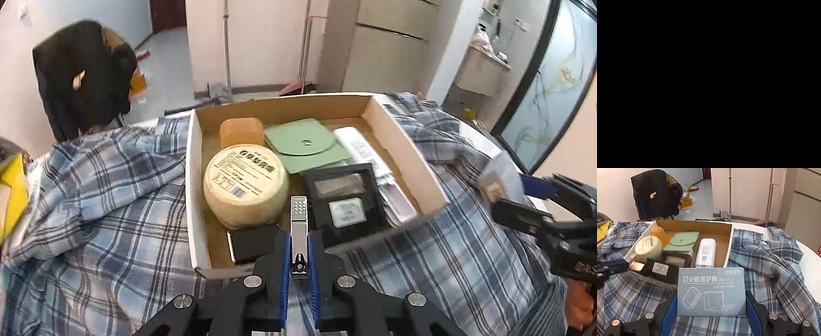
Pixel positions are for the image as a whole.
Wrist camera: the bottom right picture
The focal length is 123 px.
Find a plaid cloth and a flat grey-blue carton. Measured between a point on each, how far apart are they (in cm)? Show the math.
Plaid cloth: pixel (760, 266), depth ≈ 23.8 cm
Flat grey-blue carton: pixel (710, 290), depth ≈ 10.7 cm
Difference across the image ≈ 10.4 cm
Depth difference = 23.8 - 10.7 = 13.1 cm
Total distance = sqrt(difference across the image^2 + depth difference^2) = sqrt(10.4^2 + 13.1^2) = 16.7 cm
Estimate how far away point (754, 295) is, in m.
0.213
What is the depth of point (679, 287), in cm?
10.9
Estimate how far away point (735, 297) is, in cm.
10.5
